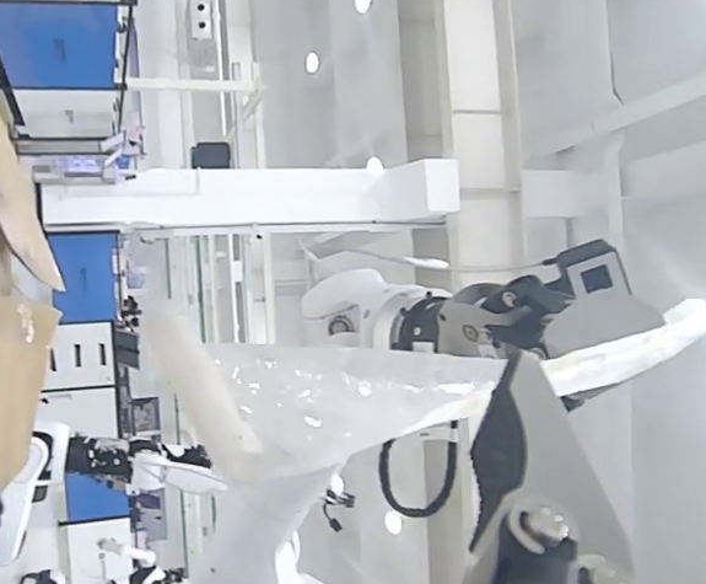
Q: So which is further, the point at (x=48, y=21) or the point at (x=515, y=75)? Use a full sentence.
A: Ranking the point at (x=48, y=21) and the point at (x=515, y=75) by depth, the farther comes out as the point at (x=515, y=75).
Q: How far does the camera sit from the point at (x=275, y=22)? Use a full sentence.
A: The distance between the lens and the point at (x=275, y=22) is 674 centimetres.
Q: Quick one: depth of the point at (x=538, y=98)? Use a full sentence.
A: The camera is separated from the point at (x=538, y=98) by 575 centimetres.
Q: For the log: distance between the point at (x=48, y=21) and the point at (x=209, y=155)? Use a full sentence.
A: The point at (x=209, y=155) lies at a distance from the point at (x=48, y=21) of about 275 centimetres.
